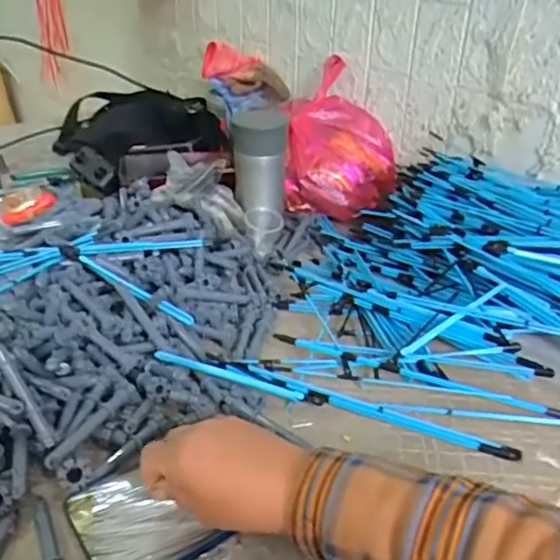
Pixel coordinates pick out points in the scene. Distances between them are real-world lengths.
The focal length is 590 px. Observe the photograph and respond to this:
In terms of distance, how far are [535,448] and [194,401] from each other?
0.966ft

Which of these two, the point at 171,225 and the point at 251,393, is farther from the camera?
the point at 171,225

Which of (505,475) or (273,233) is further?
(273,233)

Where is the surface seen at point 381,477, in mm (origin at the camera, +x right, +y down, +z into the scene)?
(58, 112, 335)

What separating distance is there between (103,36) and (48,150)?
0.48 meters

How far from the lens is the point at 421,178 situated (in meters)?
0.74

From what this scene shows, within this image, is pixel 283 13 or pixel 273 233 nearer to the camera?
pixel 273 233

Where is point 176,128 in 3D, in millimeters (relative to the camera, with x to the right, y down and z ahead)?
(-172, -252, 978)

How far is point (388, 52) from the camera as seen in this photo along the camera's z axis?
835 mm

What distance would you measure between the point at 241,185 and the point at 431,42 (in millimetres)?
312

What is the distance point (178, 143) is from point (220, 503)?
702 mm

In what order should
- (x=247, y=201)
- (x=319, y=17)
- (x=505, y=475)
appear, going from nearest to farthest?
1. (x=505, y=475)
2. (x=247, y=201)
3. (x=319, y=17)

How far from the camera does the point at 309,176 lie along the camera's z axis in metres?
0.83

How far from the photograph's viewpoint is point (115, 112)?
3.506 feet

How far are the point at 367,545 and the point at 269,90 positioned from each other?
84.8cm

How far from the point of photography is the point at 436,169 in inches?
29.90

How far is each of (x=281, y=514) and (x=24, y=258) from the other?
41.1 centimetres

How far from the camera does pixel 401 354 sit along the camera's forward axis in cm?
56.4

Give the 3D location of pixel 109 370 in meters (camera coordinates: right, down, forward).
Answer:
(-0.155, 0.082, 0.535)

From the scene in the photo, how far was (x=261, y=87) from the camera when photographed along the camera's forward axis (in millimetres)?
1023

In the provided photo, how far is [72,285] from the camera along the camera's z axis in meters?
0.60

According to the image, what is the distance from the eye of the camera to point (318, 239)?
806 mm

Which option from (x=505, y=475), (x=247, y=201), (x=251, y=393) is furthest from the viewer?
(x=247, y=201)
